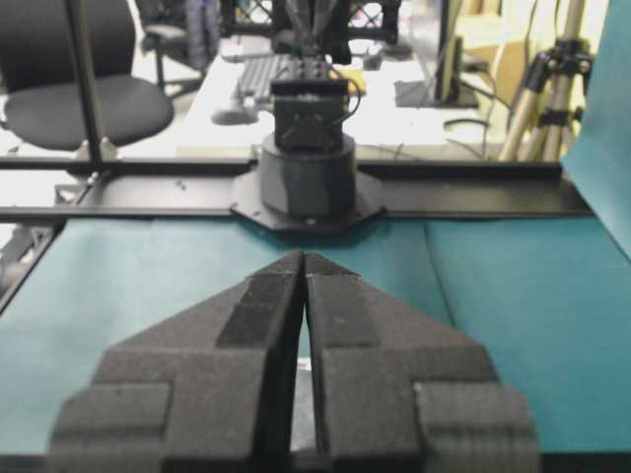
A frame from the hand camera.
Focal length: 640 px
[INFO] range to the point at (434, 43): 134.6 cm
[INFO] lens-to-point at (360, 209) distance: 67.8 cm
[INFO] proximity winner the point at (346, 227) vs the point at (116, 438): the point at (116, 438)
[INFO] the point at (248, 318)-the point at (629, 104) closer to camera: the point at (248, 318)
